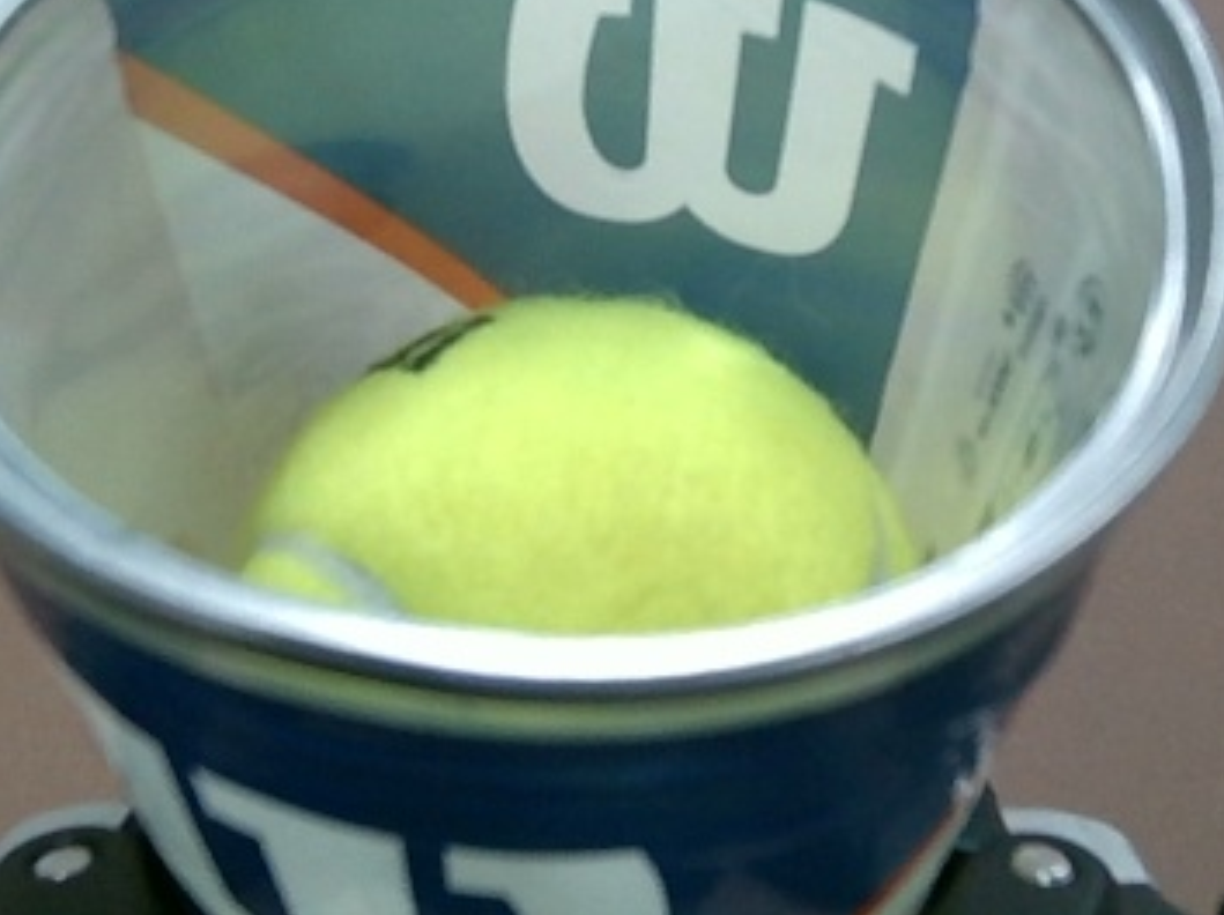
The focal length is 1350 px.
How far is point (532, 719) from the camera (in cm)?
6.5
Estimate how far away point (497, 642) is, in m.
0.07
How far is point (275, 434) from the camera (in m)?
0.15
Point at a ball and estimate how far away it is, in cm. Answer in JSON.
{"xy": [559, 462], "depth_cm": 13.7}
